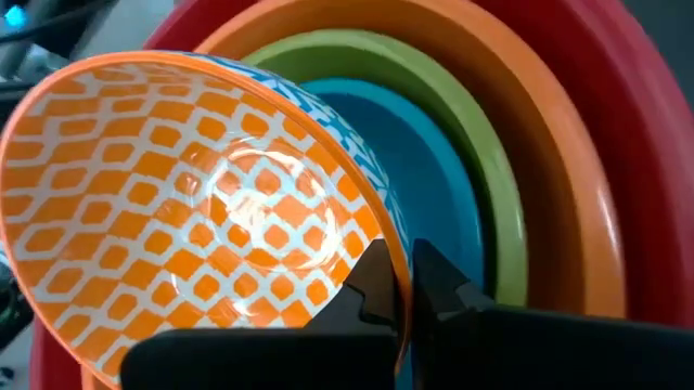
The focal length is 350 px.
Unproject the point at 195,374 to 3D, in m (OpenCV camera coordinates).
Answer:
(-0.015, 0.018, 0.035)

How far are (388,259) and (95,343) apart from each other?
12.2cm

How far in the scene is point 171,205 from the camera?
0.150 meters

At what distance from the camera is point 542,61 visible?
0.375 feet

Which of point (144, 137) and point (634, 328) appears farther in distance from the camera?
point (144, 137)

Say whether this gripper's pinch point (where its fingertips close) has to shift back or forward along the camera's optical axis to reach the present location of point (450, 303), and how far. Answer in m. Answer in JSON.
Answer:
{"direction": "back", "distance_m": 0.044}

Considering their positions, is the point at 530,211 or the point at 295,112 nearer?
the point at 295,112

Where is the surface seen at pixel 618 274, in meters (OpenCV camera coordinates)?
(0.070, 0.020, 0.090)

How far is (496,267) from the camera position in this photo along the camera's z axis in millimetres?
110

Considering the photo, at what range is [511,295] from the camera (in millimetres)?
105

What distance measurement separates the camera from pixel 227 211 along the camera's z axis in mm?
150

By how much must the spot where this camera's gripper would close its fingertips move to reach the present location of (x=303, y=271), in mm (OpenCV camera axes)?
(-29, 12, 34)

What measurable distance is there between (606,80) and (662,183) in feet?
0.105

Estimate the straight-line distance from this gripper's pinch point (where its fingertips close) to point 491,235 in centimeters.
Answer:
3.7

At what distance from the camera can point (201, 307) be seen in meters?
0.148

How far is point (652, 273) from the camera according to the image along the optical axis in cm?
8.7

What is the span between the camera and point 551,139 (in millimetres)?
103

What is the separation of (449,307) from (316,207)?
8.4 cm

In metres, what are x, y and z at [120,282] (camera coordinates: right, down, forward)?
(-0.093, 0.035, 0.143)

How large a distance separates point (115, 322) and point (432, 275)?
0.131m

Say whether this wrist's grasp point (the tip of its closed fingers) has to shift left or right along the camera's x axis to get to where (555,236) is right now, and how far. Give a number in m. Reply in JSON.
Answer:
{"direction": "right", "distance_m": 0.051}

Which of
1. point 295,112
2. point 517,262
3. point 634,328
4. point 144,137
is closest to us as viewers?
point 634,328

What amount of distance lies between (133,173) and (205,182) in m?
0.027

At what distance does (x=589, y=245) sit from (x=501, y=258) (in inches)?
0.92

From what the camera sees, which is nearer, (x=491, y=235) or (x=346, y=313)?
(x=346, y=313)

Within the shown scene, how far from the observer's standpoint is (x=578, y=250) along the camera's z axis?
96mm

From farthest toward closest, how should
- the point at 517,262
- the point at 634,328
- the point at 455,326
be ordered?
the point at 517,262
the point at 455,326
the point at 634,328
